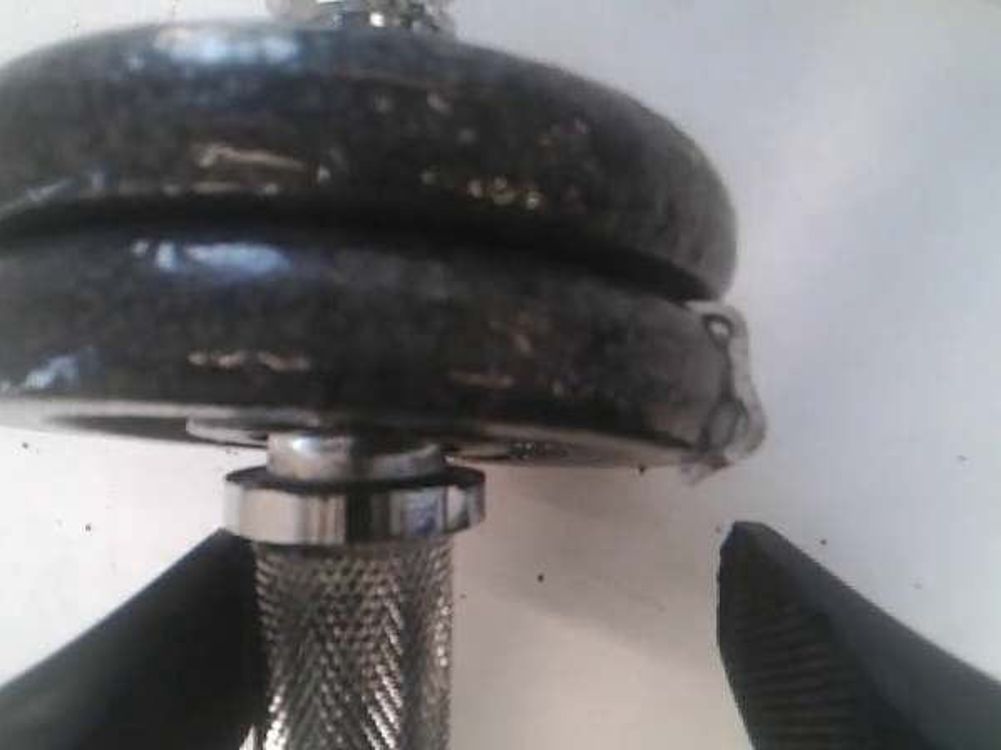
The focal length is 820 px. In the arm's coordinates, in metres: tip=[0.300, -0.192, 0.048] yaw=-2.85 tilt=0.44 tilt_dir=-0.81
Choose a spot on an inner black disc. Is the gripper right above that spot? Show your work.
Inner black disc: pixel (330, 327)
Spot straight below the gripper: (488, 584)
Gap right in the picture ~ 0.002 m
Gap up in the picture ~ 0.032 m
Picture right, in the arm's axes = (cos(yaw), sin(yaw)) = (cos(-2.85), sin(-2.85)) = (-0.958, -0.287)
Picture up, in the arm's axes = (-sin(yaw), cos(yaw)) = (0.287, -0.958)
Move = gap right * picture right + gap up * picture up = 0.002 * (-0.958, -0.287) + 0.032 * (0.287, -0.958) = (0.007, -0.031) m
New position = tip + move = (0.300, -0.192) + (0.007, -0.031) = (0.307, -0.223) m
Distance to move = sqrt(0.007**2 + (-0.031)**2) = 0.032 m
Lined up (within 0.02 m)? 0.032 >= 0.02, so no
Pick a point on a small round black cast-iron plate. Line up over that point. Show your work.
Small round black cast-iron plate: pixel (349, 153)
Spot straight below the gripper: (488, 584)
Gap right in the picture ~ 0.003 m
Gap up in the picture ~ 0.044 m
Picture right, in the arm's axes = (cos(yaw), sin(yaw)) = (cos(-2.85), sin(-2.85)) = (-0.958, -0.287)
Picture up, in the arm's axes = (-sin(yaw), cos(yaw)) = (0.287, -0.958)
Move = gap right * picture right + gap up * picture up = 0.003 * (-0.958, -0.287) + 0.044 * (0.287, -0.958) = (0.010, -0.043) m
New position = tip + move = (0.300, -0.192) + (0.010, -0.043) = (0.310, -0.235) m
Distance to move = sqrt(0.010**2 + (-0.043)**2) = 0.044 m
Lined up before moving (within 0.02 m)? 0.044 >= 0.02, so no
